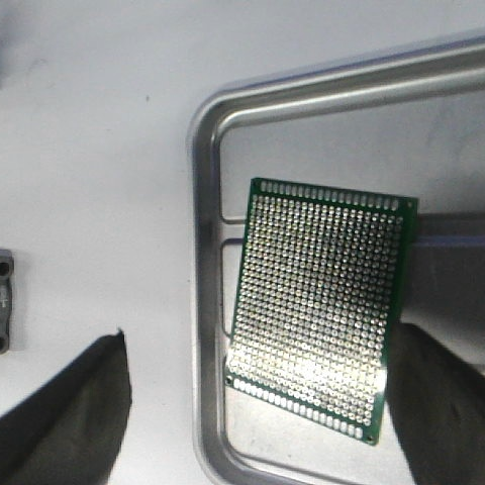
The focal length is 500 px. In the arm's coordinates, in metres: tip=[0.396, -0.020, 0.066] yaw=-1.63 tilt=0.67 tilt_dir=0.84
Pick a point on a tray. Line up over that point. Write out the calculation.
Tray: pixel (460, 126)
Going straight down, the gripper lands at: (350, 330)
Offset right in the image ≈ 0.036 m
Offset up in the image ≈ 0.062 m
Image right, in the arm's axes = (cos(yaw), sin(yaw)) = (cos(-1.63), sin(-1.63)) = (-0.059, -0.998)
Image up, in the arm's axes = (-sin(yaw), cos(yaw)) = (0.998, -0.059)
Move = offset right × image right + offset up × image up = 0.036 × (-0.059, -0.998) + 0.062 × (0.998, -0.059) = (0.060, -0.040) m
New position = tip + move = (0.396, -0.020) + (0.060, -0.040) = (0.456, -0.060) m
Length of the move = √(0.060² + (-0.040)²) = 0.072 m
Lined up already (within 0.02 m)? 0.072 ≥ 0.02, so no
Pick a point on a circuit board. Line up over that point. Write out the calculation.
Circuit board: pixel (325, 252)
Going straight down, the gripper lands at: (350, 330)
Offset right in the image ≈ -0.008 m
Offset up in the image ≈ 0.026 m
Image right, in the arm's axes = (cos(yaw), sin(yaw)) = (cos(-1.63), sin(-1.63)) = (-0.059, -0.998)
Image up, in the arm's axes = (-sin(yaw), cos(yaw)) = (0.998, -0.059)
Move = offset right × image right + offset up × image up = -0.008 × (-0.059, -0.998) + 0.026 × (0.998, -0.059) = (0.026, 0.006) m
New position = tip + move = (0.396, -0.020) + (0.026, 0.006) = (0.422, -0.014) m
Length of the move = √(0.026² + 0.006²) = 0.027 m
Lined up already (within 0.02 m)? 0.027 ≥ 0.02, so no
